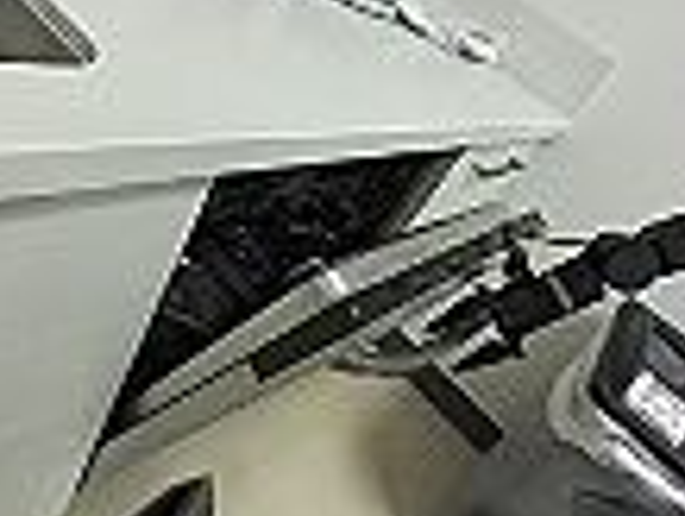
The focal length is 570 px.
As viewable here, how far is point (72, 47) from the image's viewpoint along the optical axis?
19.74 inches

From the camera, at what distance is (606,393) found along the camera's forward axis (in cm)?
95.1

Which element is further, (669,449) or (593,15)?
(593,15)

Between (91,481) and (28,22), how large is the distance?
28.35 inches

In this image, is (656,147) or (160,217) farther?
(656,147)

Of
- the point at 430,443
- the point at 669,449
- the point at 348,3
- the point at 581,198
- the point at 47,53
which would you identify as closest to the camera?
the point at 47,53

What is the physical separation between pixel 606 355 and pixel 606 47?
2.236ft

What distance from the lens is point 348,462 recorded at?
1.49 m

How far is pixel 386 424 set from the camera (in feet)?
5.46

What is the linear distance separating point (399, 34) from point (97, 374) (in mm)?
878

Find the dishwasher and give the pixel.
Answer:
(304, 317)

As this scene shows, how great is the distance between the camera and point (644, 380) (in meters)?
0.99

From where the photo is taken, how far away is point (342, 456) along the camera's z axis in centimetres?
149.7

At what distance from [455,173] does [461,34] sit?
1.319 feet

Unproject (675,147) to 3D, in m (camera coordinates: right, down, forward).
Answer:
(0.687, -0.229, 1.244)

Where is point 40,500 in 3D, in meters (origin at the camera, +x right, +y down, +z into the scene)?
(-0.461, 0.371, 0.835)

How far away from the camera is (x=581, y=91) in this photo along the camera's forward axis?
4.216ft

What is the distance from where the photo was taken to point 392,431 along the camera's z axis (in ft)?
5.43
